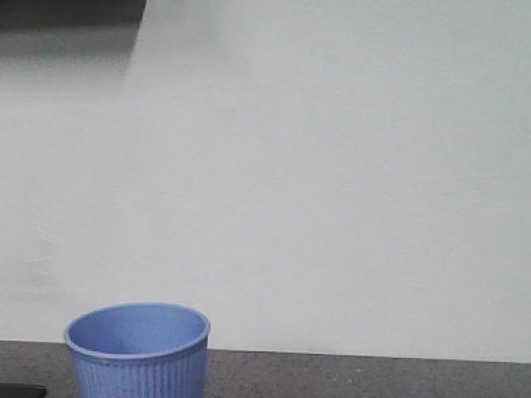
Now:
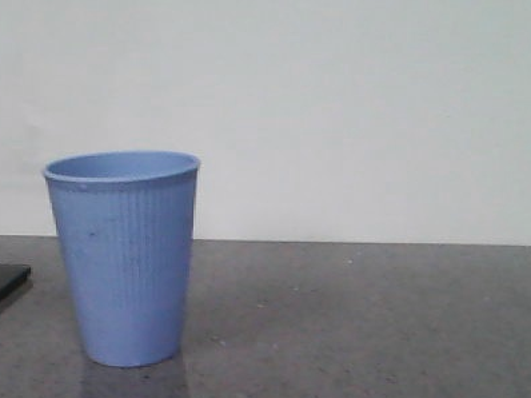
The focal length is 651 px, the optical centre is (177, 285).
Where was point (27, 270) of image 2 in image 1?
[42, 392]
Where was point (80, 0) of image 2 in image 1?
[94, 133]
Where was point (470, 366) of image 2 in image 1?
out of view
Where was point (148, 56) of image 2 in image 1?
[158, 183]
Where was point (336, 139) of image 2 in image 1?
[336, 262]
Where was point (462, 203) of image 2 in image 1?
[456, 323]
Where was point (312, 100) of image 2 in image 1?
[313, 227]
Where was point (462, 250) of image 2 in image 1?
[458, 369]
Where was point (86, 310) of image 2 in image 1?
out of view
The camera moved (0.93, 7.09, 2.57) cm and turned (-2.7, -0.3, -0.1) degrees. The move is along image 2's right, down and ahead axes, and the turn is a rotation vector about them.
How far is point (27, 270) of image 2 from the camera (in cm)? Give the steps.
Same point in image 1: (42, 392)
Lens distortion: small
With the camera's turn undone = (42, 392) rotated by (2.7, 0.3, 0.1) degrees = (46, 360)
Shift in y = 360 − 270 = 90 px
Pixels from centre = 360 − 285 = 75 px
Depth = (focal length × move down − pixels from centre × move ahead) / shift = (651 × 7.09 − 75 × 2.57) / 90 = (4615.59 − 192.75) / 90 = 4422.84 / 90 = 49.1 cm
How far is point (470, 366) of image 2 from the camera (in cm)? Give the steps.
Same point in image 1: out of view, so can't triangulate
Depth by eye ≈ 34.3 cm
